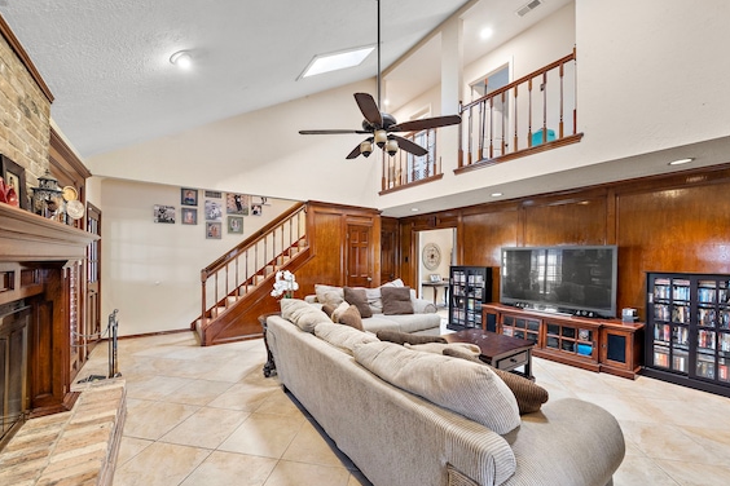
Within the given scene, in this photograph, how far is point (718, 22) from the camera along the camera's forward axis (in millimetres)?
2262

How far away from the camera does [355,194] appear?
616cm

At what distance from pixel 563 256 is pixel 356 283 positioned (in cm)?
351

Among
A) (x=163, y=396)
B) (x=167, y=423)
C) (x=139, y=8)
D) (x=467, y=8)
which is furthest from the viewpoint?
(x=467, y=8)

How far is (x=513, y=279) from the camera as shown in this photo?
4646 mm

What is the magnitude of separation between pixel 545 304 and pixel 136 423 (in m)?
4.63

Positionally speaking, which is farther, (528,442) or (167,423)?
(167,423)

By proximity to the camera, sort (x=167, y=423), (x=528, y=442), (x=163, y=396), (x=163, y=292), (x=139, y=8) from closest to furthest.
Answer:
(x=528, y=442)
(x=139, y=8)
(x=167, y=423)
(x=163, y=396)
(x=163, y=292)

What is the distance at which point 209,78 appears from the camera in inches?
116

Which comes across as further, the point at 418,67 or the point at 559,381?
the point at 418,67

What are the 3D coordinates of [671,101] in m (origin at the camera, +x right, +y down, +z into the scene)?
(2.41, -1.11, 2.46)

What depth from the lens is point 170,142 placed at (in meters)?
4.53

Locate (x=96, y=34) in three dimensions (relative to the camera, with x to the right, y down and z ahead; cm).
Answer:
(-147, -114, 180)

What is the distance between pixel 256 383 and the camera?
3169 millimetres

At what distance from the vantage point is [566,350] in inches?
150

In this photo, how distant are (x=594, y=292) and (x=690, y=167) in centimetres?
159

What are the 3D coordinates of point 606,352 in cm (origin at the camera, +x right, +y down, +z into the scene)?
(276, 125, 349)

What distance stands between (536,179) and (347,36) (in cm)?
261

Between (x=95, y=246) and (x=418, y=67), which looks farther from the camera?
(x=418, y=67)

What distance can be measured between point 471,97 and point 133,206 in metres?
6.16

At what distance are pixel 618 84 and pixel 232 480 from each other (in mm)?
4177

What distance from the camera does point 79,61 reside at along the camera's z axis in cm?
199

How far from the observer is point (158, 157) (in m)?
4.42
